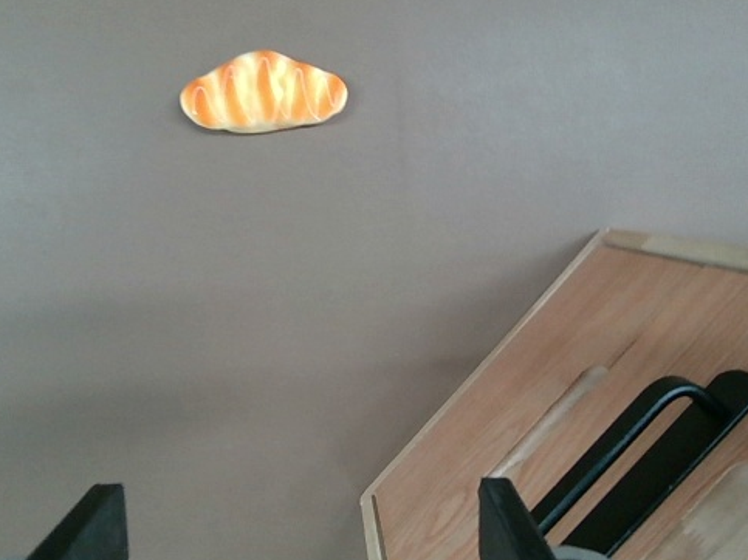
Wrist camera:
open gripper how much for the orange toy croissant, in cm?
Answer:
6 centimeters
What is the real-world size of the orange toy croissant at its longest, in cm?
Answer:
13 centimeters
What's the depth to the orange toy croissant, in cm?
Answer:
47 centimeters
